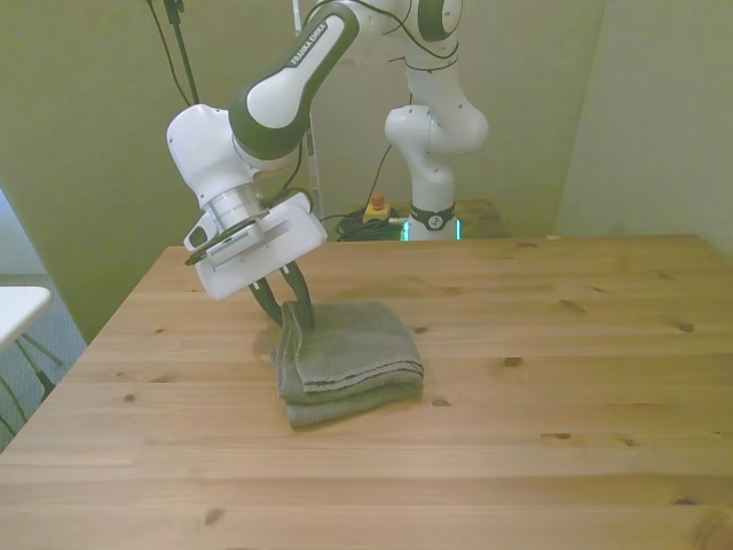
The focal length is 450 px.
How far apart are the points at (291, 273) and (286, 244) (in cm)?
4.3
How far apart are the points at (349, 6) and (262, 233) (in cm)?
35.4
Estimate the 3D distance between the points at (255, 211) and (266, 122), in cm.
13.0
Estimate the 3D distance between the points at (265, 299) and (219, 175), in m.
0.19
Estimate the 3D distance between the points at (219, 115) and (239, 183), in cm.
10.7
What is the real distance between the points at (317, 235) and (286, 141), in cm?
13.1
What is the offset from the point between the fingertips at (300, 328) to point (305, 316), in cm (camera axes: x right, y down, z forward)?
0.9, -1.9, -1.7
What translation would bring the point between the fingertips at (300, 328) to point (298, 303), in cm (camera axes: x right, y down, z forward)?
-0.1, -3.9, -1.9
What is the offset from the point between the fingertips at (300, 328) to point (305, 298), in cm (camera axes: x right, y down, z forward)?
0.9, -4.5, -1.3
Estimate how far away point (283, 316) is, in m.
0.68
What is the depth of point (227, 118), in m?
0.64
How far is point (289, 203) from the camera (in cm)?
62.1
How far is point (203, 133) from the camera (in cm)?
60.7
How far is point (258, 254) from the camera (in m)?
0.64
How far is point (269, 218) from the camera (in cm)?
62.9
